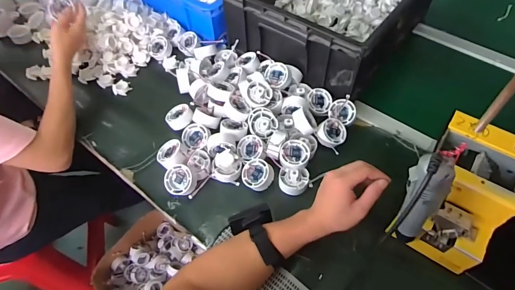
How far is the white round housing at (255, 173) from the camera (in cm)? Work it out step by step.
Edge pixels: (241, 174), (274, 174)
True size: about 6.1 cm
Size in the image = 274 - 241 = 33 px
Focal length: about 330 px
Distance = focal length * true size / size in the image = 330 * 6.1 / 33 = 61.0 cm
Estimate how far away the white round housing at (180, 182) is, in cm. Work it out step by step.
Edge pixels: (163, 179), (197, 179)
True size: about 6.1 cm
Size in the image = 197 - 163 = 34 px
Distance = focal length * true size / size in the image = 330 * 6.1 / 34 = 59.2 cm
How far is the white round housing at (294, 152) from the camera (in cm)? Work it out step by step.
Edge pixels: (279, 154), (310, 154)
True size: about 5.8 cm
Size in the image = 310 - 279 = 31 px
Distance = focal length * true size / size in the image = 330 * 5.8 / 31 = 61.7 cm
